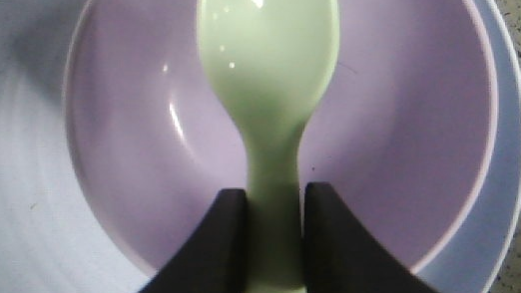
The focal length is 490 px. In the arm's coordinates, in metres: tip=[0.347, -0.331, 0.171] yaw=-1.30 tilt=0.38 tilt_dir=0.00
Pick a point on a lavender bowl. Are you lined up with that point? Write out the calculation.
Lavender bowl: pixel (399, 135)
Going straight down, the gripper lands at: (275, 215)
Gap right in the picture ≈ 0.059 m
Gap up in the picture ≈ 0.013 m
Picture right, in the arm's axes = (cos(yaw), sin(yaw)) = (cos(-1.30), sin(-1.30)) = (0.267, -0.964)
Picture up, in the arm's axes = (-sin(yaw), cos(yaw)) = (0.964, 0.267)
Move = gap right · picture right + gap up · picture up = 0.059 · (0.267, -0.964) + 0.013 · (0.964, 0.267) = (0.028, -0.053) m
Target = tip + move = (0.347, -0.331) + (0.028, -0.053) = (0.375, -0.384) m
Length of the move = √(0.028² + (-0.053)²) = 0.060 m
Lined up (within 0.02 m)? 0.060 ≥ 0.02, so no
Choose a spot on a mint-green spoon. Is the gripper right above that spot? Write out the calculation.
Mint-green spoon: pixel (266, 10)
Going straight down, the gripper lands at: (275, 215)
Gap right in the picture ≈ -0.002 m
Gap up in the picture ≈ 0.051 m
Picture right, in the arm's axes = (cos(yaw), sin(yaw)) = (cos(-1.30), sin(-1.30)) = (0.267, -0.964)
Picture up, in the arm's axes = (-sin(yaw), cos(yaw)) = (0.964, 0.267)
Move = gap right · picture right + gap up · picture up = -0.002 · (0.267, -0.964) + 0.051 · (0.964, 0.267) = (0.049, 0.016) m
Target = tip + move = (0.347, -0.331) + (0.049, 0.016) = (0.396, -0.315) m
Length of the move = √(0.049² + 0.016²) = 0.052 m
Lined up (within 0.02 m)? 0.052 ≥ 0.02, so no
